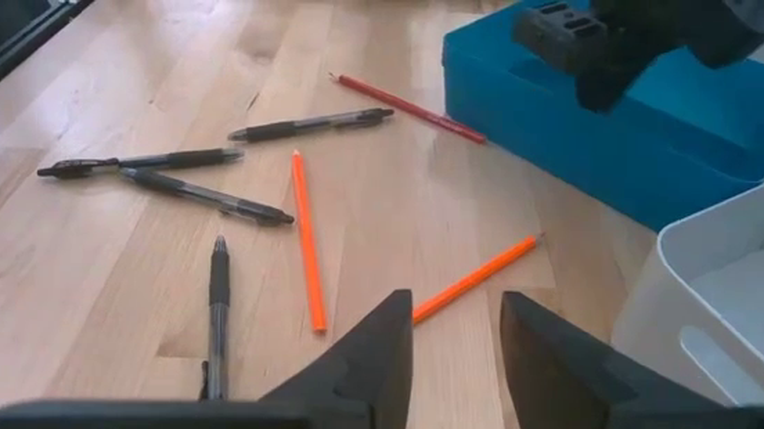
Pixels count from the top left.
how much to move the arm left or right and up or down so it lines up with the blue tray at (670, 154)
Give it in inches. 6.2 to the right, 0.4 up
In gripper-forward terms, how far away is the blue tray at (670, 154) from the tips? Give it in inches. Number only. 7.8
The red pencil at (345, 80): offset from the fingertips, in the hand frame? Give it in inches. 3.0 to the left, 2.1 up, 14.6 forward
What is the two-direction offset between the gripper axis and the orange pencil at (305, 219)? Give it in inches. 3.4 to the left, 1.4 down
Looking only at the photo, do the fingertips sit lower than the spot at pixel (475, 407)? no
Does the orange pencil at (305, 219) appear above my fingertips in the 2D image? yes
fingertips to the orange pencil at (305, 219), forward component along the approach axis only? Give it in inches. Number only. 8.1
